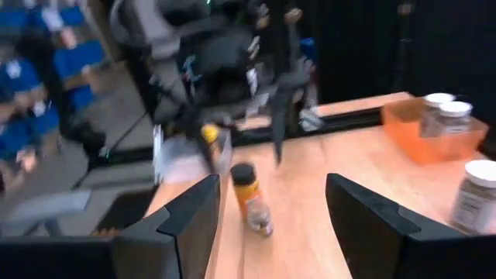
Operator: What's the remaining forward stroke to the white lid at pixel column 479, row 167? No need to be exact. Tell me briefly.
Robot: Looks like 8in.
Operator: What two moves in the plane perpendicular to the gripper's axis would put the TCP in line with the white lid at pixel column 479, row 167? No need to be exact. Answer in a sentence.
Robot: Move 12in right and 4in down.
